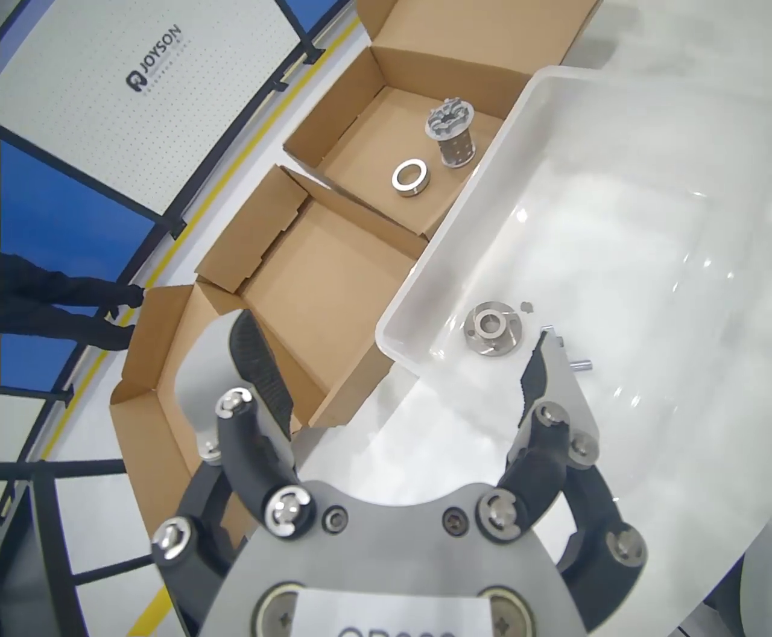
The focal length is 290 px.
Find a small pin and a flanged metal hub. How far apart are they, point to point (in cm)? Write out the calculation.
Small pin: pixel (582, 364), depth ~ 25.1 cm
Flanged metal hub: pixel (490, 326), depth ~ 28.8 cm
Gap in the image plane ~ 7.7 cm
Depth gap = 28.8 - 25.1 = 3.7 cm
Straight-line distance = sqrt(gap in the image plane**2 + depth gap**2) = sqrt(7.7**2 + 3.7**2) = 8.5 cm
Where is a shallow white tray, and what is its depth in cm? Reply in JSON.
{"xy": [461, 204], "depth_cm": 25.0}
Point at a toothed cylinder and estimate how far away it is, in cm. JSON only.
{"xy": [453, 139], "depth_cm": 33.5}
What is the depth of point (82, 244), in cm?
144.3
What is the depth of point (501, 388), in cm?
27.7
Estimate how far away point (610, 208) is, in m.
0.281
